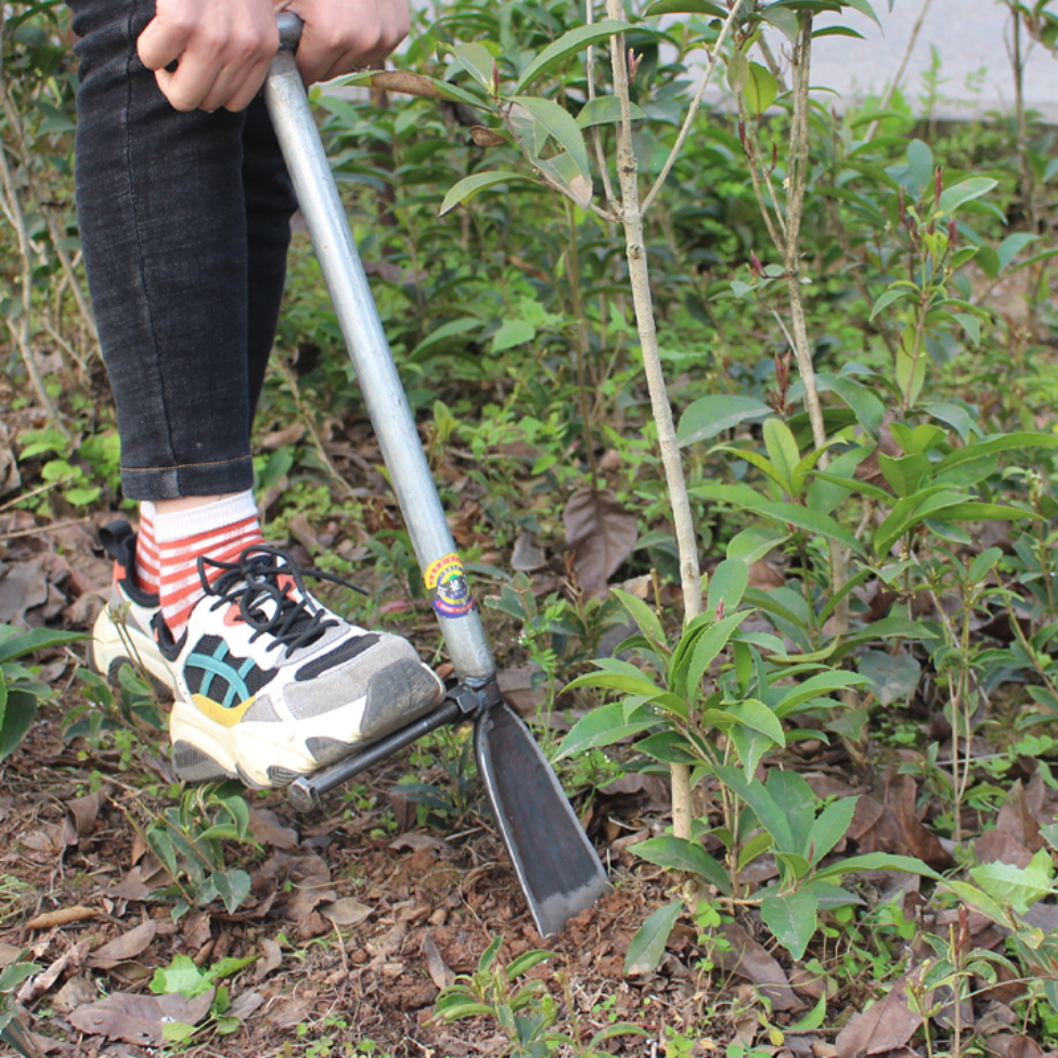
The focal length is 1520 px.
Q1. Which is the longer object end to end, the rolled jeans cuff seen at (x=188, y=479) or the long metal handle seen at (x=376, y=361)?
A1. The long metal handle.

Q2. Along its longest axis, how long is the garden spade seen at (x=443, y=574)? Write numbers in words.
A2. Seventy-eight centimetres.

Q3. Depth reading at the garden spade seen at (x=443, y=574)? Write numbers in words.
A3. One hundred twenty-six centimetres.

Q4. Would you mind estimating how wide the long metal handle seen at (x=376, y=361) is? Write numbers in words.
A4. Three centimetres.

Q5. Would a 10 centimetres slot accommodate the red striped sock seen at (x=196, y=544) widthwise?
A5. Yes.

